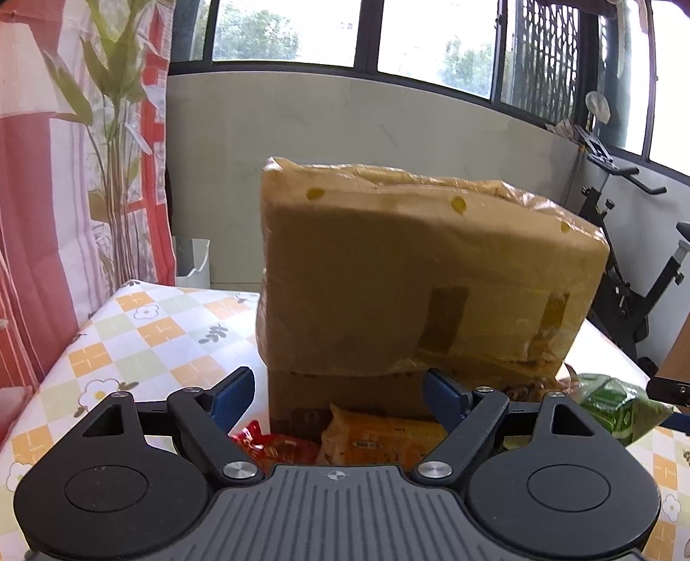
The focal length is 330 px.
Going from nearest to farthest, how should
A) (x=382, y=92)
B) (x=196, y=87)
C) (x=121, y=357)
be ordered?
1. (x=121, y=357)
2. (x=196, y=87)
3. (x=382, y=92)

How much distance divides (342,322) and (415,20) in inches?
68.93

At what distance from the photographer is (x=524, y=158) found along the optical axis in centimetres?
154.2

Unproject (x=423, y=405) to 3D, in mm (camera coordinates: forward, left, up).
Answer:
(271, -70, -109)

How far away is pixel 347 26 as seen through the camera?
4.080 ft

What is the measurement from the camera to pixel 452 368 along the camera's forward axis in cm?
25.2

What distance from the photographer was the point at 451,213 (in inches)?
7.67

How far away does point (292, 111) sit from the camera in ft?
4.12

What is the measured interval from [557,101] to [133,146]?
90.41 inches

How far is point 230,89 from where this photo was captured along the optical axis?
1.16 meters

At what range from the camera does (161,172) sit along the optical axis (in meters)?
0.65

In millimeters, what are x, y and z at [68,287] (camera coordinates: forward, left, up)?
(365, 413, -4)

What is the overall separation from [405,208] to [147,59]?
2.134ft

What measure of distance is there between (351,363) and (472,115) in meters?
1.59

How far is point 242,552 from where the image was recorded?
3.6 cm

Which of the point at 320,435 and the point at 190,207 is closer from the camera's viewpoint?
the point at 320,435

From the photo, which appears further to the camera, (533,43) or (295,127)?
(533,43)

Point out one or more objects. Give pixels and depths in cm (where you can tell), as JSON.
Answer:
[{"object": "checked tablecloth", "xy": [136, 340], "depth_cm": 37.0}, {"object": "green packet", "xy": [618, 406]}, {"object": "red packet", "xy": [272, 441], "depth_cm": 25.9}, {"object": "yellowish plastic bag", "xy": [428, 279], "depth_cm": 21.2}, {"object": "exercise bike", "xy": [628, 311]}, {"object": "orange snack packet", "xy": [378, 441], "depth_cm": 23.2}]
